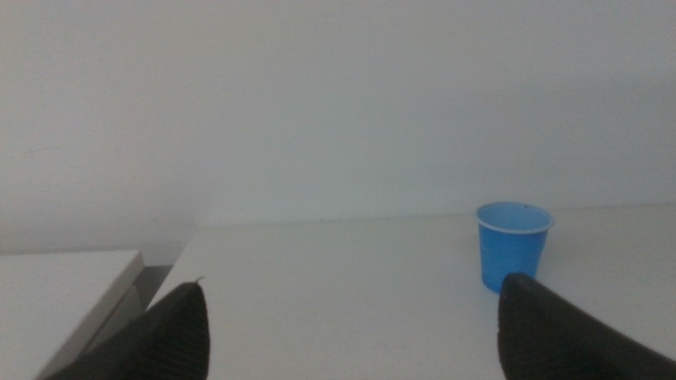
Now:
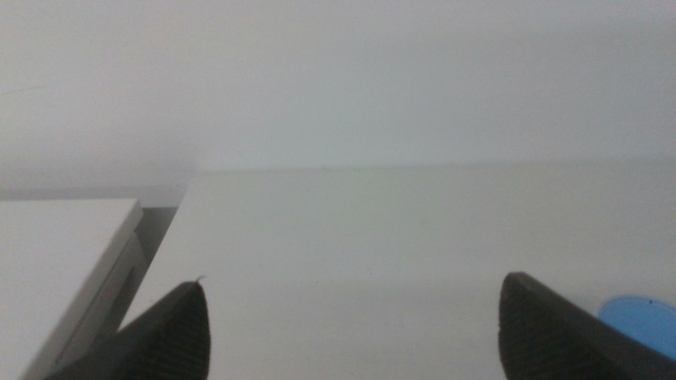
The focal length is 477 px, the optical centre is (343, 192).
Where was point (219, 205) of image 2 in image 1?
[218, 252]
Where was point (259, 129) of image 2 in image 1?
[259, 182]
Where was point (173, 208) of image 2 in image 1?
[173, 262]
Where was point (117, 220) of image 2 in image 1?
[118, 268]
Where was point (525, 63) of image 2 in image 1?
[506, 113]
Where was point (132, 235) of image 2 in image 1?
[131, 285]
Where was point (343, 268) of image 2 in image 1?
[341, 300]
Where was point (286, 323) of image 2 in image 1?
[283, 348]
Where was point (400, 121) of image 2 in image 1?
[394, 171]
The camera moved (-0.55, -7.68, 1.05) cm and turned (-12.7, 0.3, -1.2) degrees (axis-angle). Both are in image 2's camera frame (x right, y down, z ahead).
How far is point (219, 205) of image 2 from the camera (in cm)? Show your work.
Match in image 1: (218, 252)
Lens distortion: small
With the camera's turn undone = (218, 252) rotated by (12.7, -0.3, 1.2) degrees = (216, 143)
Shift in y = 143 - 205 = -62 px
Pixels from centre = 143 - 192 = -49 px
Depth = (focal length × move down - pixels from centre × move ahead) / shift = (477 × (-7.68) - (-49) × 1.05) / (-62) = (-3663.36 - (-51.45)) / (-62) = -3611.91 / (-62) = 58.3 cm
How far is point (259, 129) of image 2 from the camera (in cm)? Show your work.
Match in image 1: (259, 182)
Lens distortion: small
With the camera's turn undone = (259, 182) rotated by (12.7, -0.3, 1.2) degrees = (255, 72)
Shift in y = 72 - 129 = -57 px
Pixels from centre = 72 - 192 = -120 px
Depth = (focal length × move down - pixels from centre × move ahead) / shift = (477 × (-7.68) - (-120) × 1.05) / (-57) = (-3663.36 - (-126)) / (-57) = -3537.36 / (-57) = 62.1 cm
